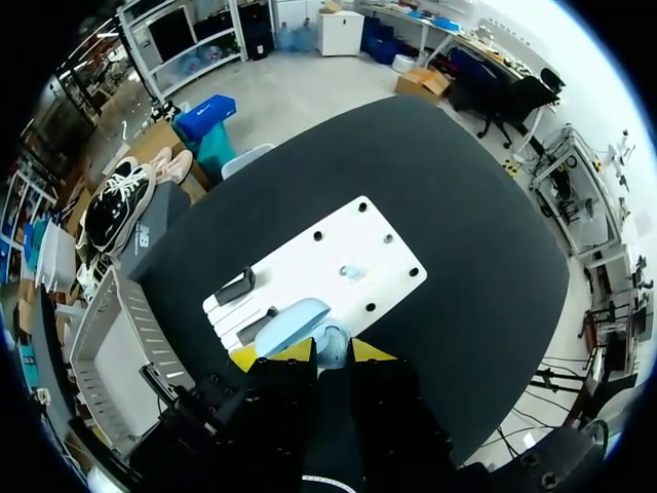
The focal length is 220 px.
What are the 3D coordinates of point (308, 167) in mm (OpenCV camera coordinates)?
(-42, -154, 347)

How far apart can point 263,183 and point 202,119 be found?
39.26 inches

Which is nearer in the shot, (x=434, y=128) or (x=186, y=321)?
(x=186, y=321)

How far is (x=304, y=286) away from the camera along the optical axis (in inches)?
11.33

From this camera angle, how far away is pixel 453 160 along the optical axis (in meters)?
0.37

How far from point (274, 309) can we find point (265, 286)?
49 mm

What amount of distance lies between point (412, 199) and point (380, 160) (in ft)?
0.30

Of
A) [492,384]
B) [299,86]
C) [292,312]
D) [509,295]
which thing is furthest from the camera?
[299,86]

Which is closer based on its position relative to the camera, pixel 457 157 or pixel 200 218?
pixel 200 218

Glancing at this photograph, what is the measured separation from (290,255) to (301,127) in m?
1.42

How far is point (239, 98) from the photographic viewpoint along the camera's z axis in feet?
4.83

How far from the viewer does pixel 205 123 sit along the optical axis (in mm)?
869

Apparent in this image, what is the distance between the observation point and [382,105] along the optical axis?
407 millimetres

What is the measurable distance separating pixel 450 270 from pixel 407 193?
0.15m

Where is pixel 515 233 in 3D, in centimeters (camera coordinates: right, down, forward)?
(38.4, -5.1, 33.4)

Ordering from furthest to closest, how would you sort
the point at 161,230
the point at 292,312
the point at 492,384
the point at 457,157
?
the point at 161,230 → the point at 457,157 → the point at 492,384 → the point at 292,312

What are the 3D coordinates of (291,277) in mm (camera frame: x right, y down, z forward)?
(-57, 27, 290)

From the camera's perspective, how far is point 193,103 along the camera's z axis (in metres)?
1.48

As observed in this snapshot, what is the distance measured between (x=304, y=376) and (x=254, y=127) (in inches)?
68.44

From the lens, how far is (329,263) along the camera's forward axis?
29.7 centimetres

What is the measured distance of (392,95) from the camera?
1.51 metres

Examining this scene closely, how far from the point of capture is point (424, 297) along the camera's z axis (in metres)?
0.30

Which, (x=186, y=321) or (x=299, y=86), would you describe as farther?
(x=299, y=86)
